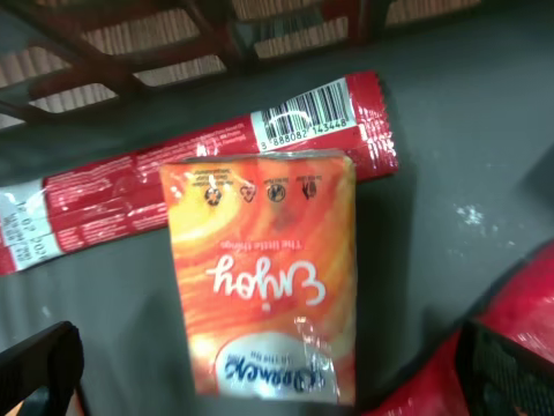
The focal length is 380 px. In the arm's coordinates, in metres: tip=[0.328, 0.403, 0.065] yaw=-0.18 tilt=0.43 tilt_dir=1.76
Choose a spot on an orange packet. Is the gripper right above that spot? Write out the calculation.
Orange packet: pixel (262, 221)
Going straight down, the gripper lands at: (270, 331)
Gap right in the image ≈ -0.002 m
Gap up in the image ≈ 0.031 m
Image right, in the arm's axes = (cos(yaw), sin(yaw)) = (cos(-0.18), sin(-0.18)) = (0.984, -0.179)
Image up, in the arm's axes = (-sin(yaw), cos(yaw)) = (0.179, 0.984)
Move = gap right × image right + gap up × image up = -0.002 × (0.984, -0.179) + 0.031 × (0.179, 0.984) = (0.004, 0.031) m
Goal = tip + move = (0.328, 0.403) + (0.004, 0.031) = (0.332, 0.434) m
Length of the move = √(0.004² + 0.031²) = 0.031 m
Lined up (within 0.02 m)? 0.031 ≥ 0.02, so no
